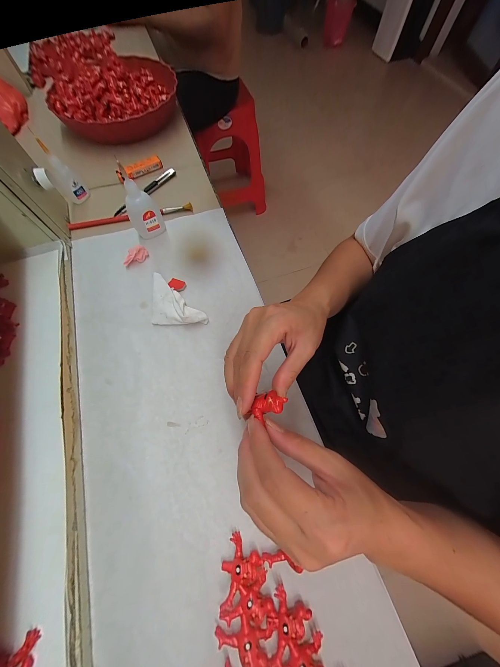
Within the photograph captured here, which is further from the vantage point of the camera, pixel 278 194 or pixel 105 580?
pixel 278 194

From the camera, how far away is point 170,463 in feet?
0.813

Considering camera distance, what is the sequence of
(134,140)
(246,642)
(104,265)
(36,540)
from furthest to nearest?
1. (134,140)
2. (104,265)
3. (36,540)
4. (246,642)

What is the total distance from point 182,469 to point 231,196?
4.357 ft

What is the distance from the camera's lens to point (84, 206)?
40.0 centimetres

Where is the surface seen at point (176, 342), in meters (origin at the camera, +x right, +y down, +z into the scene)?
(-0.095, 0.011, 0.300)

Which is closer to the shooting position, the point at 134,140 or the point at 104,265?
the point at 104,265

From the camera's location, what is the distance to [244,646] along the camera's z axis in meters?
0.189

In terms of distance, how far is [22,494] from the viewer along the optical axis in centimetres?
22.4

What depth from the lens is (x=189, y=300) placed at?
32.2cm

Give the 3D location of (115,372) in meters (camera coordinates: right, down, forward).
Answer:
(-0.166, 0.048, 0.283)

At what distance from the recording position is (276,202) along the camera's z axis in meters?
1.416

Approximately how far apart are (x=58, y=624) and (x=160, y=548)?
84 millimetres

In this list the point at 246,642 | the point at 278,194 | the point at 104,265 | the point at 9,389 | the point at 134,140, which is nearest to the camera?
the point at 246,642

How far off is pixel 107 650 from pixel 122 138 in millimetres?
701

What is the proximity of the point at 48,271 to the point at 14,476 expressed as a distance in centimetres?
24.7

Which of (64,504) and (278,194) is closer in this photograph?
(64,504)

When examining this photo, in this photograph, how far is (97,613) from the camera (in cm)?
20.3

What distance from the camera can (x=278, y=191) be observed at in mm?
1381

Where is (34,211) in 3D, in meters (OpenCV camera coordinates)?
(-0.278, -0.158, 0.297)

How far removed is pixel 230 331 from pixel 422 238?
221 mm

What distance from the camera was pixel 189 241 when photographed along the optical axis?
364 millimetres

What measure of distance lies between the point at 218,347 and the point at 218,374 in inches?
1.37
